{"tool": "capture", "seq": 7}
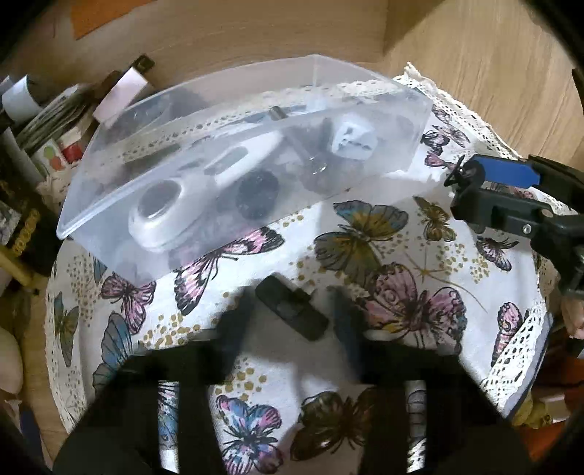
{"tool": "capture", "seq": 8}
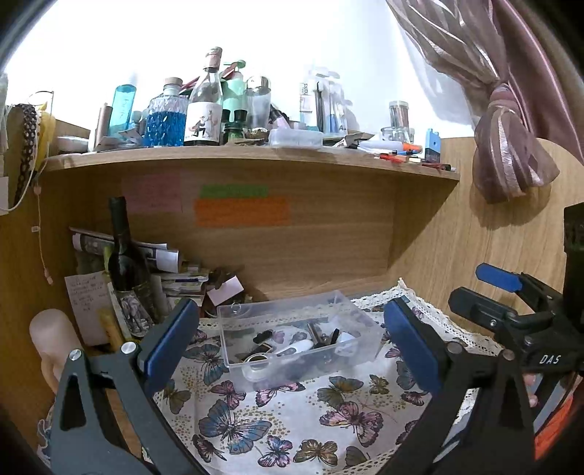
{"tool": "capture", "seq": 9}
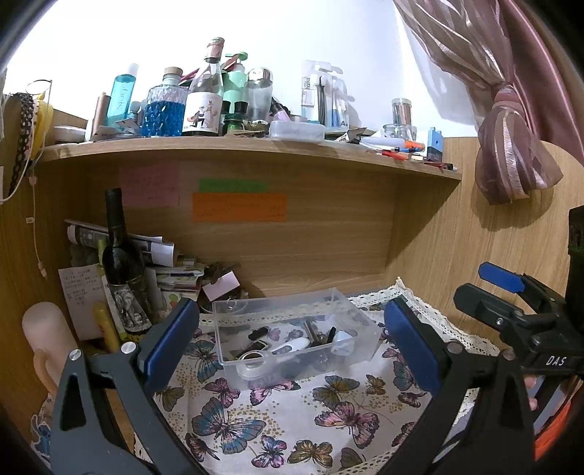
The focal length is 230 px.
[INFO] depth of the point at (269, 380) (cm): 28
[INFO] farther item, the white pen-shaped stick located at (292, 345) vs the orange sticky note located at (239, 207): orange sticky note
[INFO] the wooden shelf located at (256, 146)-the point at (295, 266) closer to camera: wooden shelf located at (256, 146)
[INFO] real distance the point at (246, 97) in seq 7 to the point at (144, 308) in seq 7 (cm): 25
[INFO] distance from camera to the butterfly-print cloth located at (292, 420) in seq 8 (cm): 23
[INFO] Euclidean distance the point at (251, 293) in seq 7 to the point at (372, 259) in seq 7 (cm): 8
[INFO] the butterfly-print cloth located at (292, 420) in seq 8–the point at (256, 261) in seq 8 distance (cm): 36
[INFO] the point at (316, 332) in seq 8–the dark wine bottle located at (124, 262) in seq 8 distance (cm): 37
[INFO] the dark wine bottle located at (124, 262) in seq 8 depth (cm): 26
